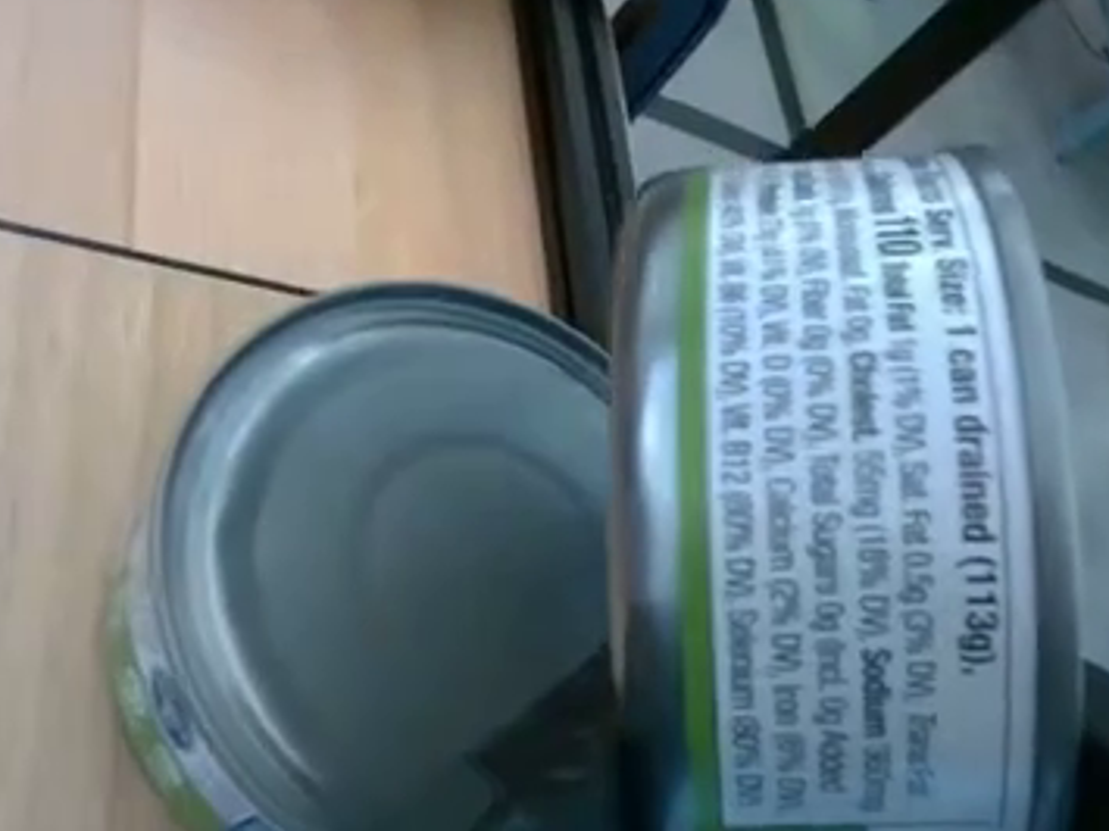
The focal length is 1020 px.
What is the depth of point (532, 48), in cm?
28.6
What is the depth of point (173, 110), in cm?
21.3
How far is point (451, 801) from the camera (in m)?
0.068
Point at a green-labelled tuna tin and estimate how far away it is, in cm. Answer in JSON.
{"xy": [841, 532], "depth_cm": 7.4}
